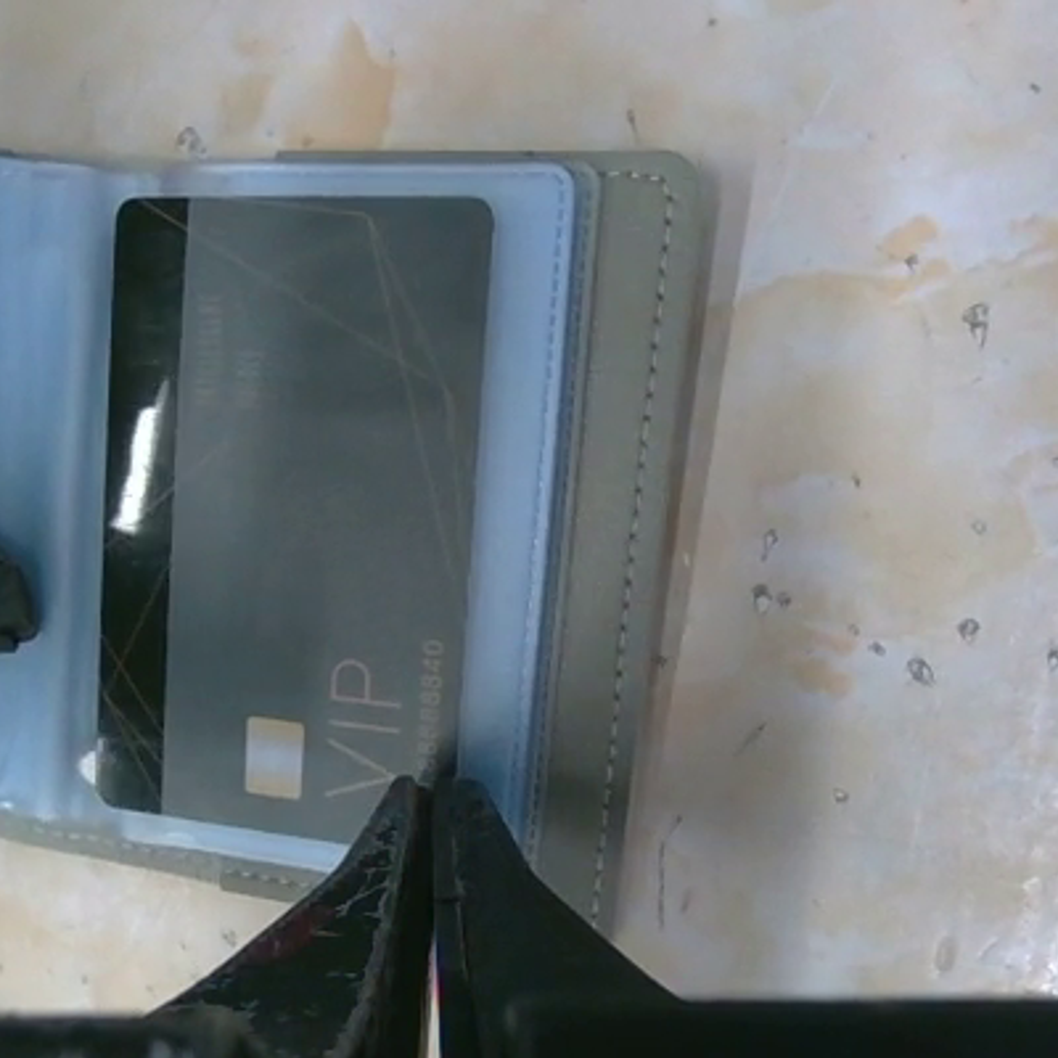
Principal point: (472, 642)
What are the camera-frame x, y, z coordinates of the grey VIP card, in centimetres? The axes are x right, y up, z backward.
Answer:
(-2.3, 4.4, -14.9)
